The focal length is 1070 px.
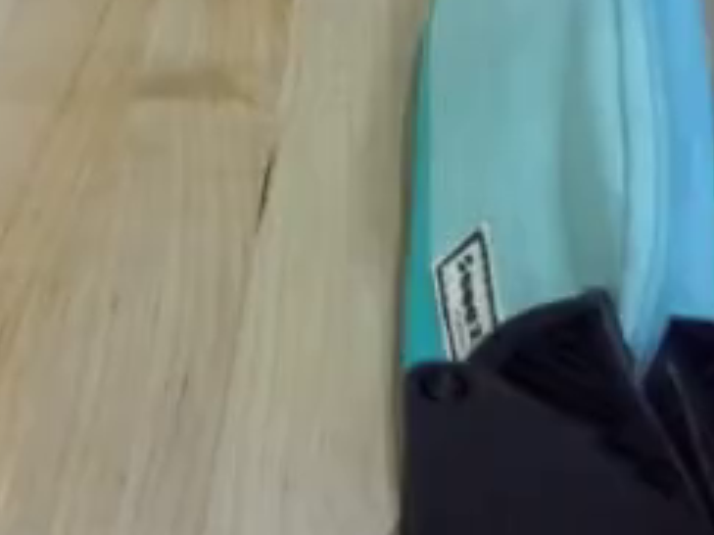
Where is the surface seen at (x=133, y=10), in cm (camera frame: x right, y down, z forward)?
(-7.6, -8.7, 36.3)

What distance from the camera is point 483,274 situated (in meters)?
0.225

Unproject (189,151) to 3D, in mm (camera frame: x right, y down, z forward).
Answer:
(-51, -35, 325)

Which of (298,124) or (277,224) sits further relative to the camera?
(298,124)

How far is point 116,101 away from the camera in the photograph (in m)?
0.336

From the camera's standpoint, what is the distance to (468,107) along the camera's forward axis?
0.246 meters

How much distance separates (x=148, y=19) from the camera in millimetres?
360

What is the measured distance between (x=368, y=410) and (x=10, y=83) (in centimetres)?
15.8

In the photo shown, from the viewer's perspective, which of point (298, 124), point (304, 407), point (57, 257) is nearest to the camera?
point (304, 407)

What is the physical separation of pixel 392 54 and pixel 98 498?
0.179 meters

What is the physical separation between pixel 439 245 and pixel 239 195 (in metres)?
0.094

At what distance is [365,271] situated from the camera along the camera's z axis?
302 millimetres

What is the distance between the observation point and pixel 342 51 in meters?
0.359

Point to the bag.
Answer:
(562, 77)

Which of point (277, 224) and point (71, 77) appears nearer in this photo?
point (277, 224)

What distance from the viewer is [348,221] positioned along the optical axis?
31.3 cm

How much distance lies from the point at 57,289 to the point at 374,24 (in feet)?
0.483

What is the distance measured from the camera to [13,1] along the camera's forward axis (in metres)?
0.361
